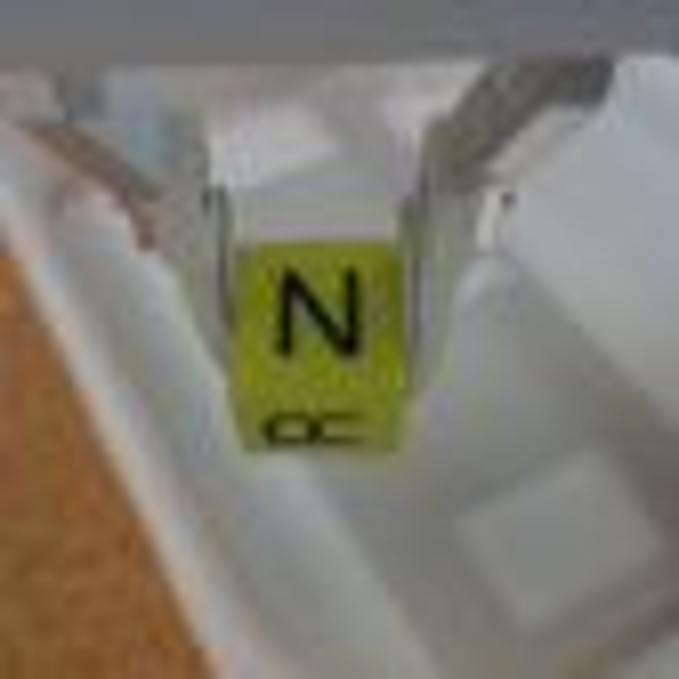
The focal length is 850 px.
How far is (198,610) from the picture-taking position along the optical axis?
0.222 metres

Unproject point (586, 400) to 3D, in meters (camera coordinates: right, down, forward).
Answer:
(0.109, 0.027, 0.390)

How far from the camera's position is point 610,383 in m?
0.397

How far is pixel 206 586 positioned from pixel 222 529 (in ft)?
0.393

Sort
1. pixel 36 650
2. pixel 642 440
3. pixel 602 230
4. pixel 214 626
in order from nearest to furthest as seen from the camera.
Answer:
pixel 214 626 → pixel 36 650 → pixel 642 440 → pixel 602 230

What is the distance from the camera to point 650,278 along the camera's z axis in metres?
0.433

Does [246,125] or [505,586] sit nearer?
[505,586]

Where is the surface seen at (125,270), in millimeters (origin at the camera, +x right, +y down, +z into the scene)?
(-110, -35, 423)

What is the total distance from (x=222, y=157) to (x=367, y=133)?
88 millimetres

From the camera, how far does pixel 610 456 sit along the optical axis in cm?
37.3

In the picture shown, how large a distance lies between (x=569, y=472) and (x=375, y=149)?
22.6cm

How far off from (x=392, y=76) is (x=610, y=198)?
0.568 feet

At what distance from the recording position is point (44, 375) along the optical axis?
393 mm

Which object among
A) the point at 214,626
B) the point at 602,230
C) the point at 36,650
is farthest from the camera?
the point at 602,230

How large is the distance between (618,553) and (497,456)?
6.2 centimetres

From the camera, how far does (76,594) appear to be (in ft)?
1.090

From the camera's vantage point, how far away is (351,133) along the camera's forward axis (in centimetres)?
50.2

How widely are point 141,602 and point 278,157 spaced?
26.0cm

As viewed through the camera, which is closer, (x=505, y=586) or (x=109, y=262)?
(x=505, y=586)

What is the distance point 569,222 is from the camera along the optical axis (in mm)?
465

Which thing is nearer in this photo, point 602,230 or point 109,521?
point 109,521

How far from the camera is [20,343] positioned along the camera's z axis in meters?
0.403

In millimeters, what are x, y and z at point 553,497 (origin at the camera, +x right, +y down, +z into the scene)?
(87, 66, 359)
